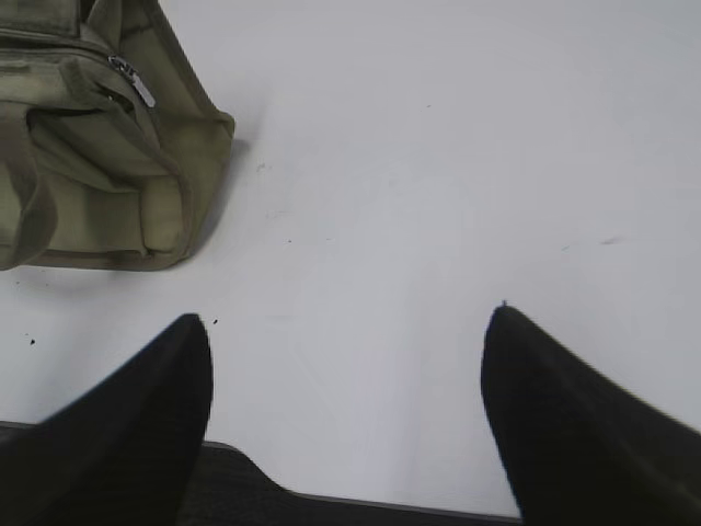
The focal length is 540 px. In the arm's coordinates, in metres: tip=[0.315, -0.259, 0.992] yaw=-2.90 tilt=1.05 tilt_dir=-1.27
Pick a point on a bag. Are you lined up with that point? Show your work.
Bag: pixel (115, 139)
Spot straight below the gripper: (380, 515)
Gap right in the image ~ -0.148 m
Gap up in the image ~ 0.195 m
Image right, in the arm's axes = (cos(yaw), sin(yaw)) = (cos(-2.90), sin(-2.90)) = (-0.971, -0.239)
Image up, in the arm's axes = (-sin(yaw), cos(yaw)) = (0.239, -0.971)
Move = gap right * image right + gap up * image up = -0.148 * (-0.971, -0.239) + 0.195 * (0.239, -0.971) = (0.190, -0.154) m
Goal = tip + move = (0.315, -0.259) + (0.190, -0.154) = (0.505, -0.413) m
Length of the move = sqrt(0.190**2 + (-0.154)**2) = 0.245 m
Lined up (within 0.02 m)? 0.245 >= 0.02, so no
